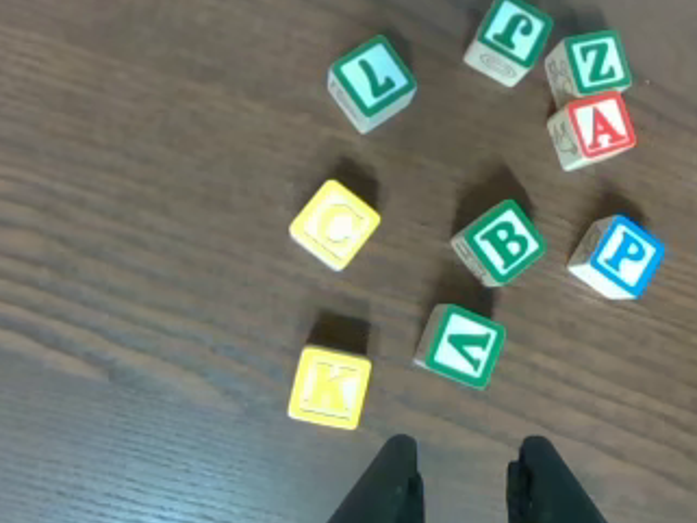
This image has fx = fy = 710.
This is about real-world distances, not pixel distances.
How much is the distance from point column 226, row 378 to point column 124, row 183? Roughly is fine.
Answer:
10cm
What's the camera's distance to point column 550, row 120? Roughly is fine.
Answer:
35cm
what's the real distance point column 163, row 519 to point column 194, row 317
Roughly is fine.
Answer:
9cm
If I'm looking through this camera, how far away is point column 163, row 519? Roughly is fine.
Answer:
33cm
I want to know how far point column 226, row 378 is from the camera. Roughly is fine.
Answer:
34cm
